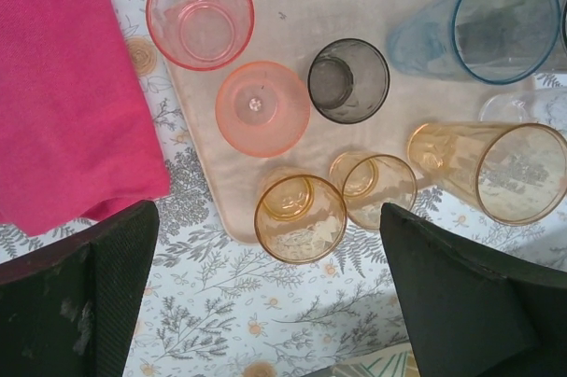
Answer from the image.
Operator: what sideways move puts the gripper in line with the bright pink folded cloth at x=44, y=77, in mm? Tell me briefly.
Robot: About 202 mm to the left.
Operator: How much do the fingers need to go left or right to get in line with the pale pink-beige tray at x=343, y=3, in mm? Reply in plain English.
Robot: 77 mm to the right to line up with the pale pink-beige tray.
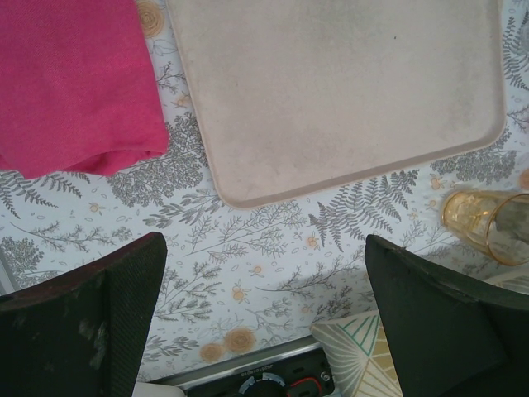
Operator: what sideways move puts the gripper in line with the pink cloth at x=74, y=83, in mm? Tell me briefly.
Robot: About 181 mm to the left.
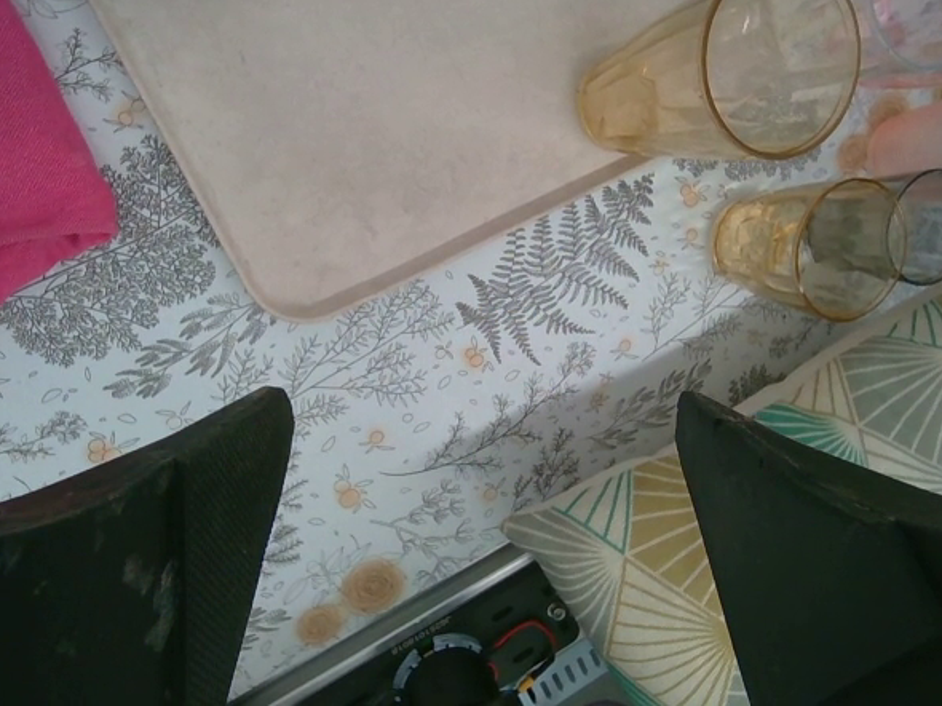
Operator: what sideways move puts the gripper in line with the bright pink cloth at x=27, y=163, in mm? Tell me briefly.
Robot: About 206 mm to the left.
